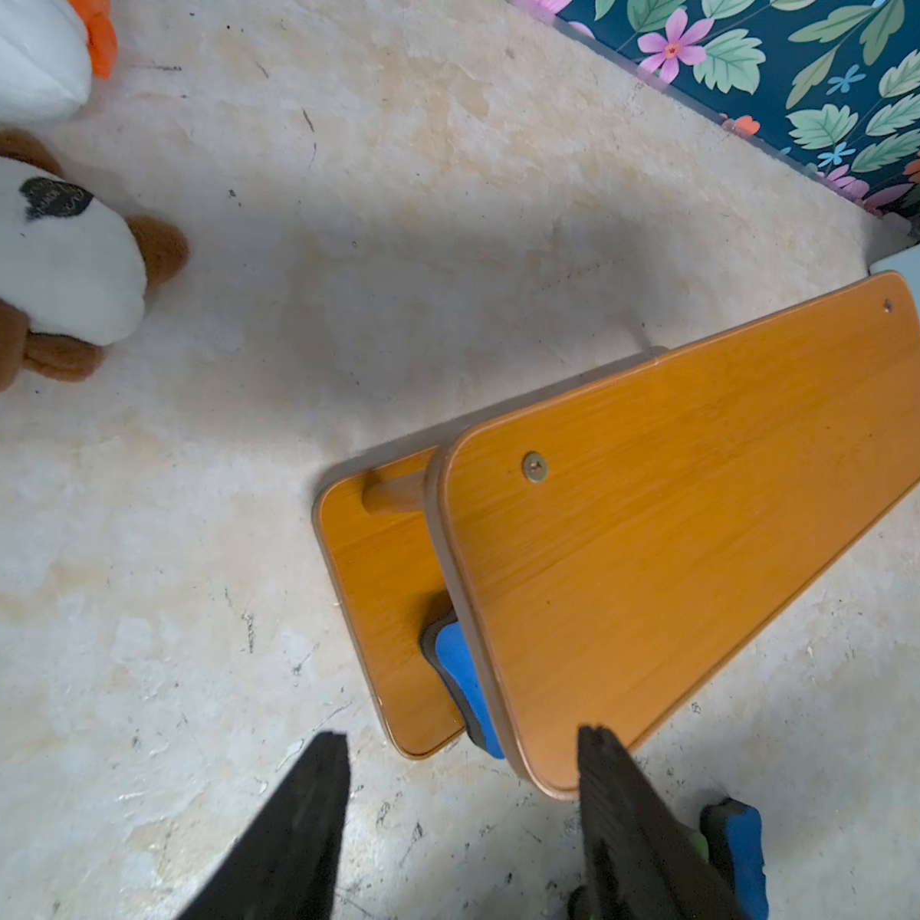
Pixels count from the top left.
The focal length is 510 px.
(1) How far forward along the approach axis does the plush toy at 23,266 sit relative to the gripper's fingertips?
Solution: I'd say 128 millimetres.
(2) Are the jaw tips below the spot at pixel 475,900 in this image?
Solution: No.
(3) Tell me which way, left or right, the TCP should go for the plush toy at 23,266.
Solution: For the plush toy at 23,266, it's left.
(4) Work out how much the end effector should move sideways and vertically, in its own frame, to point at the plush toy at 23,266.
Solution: It's 158 millimetres to the left and 64 millimetres up in the gripper's frame.
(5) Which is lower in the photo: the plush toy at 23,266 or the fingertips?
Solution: In the photo, the fingertips appear lower than the plush toy at 23,266.
